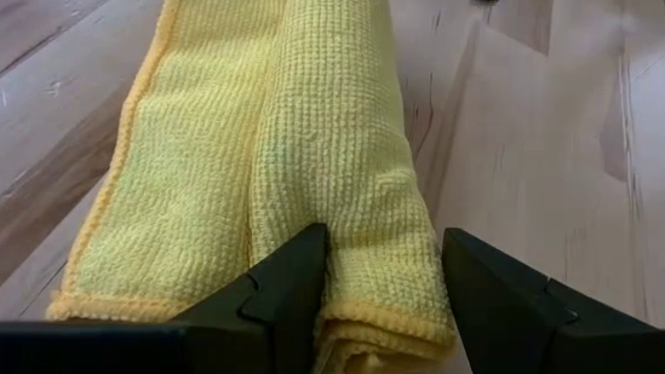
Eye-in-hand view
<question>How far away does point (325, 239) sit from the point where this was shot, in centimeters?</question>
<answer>~10.1 cm.</answer>
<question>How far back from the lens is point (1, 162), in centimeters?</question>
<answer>~13.3 cm.</answer>
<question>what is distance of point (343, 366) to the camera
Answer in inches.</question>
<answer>~3.8 in.</answer>
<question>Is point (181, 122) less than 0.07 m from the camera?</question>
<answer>No.</answer>
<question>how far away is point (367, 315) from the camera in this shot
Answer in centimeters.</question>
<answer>~8.8 cm.</answer>
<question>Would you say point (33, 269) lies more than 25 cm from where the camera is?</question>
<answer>No.</answer>
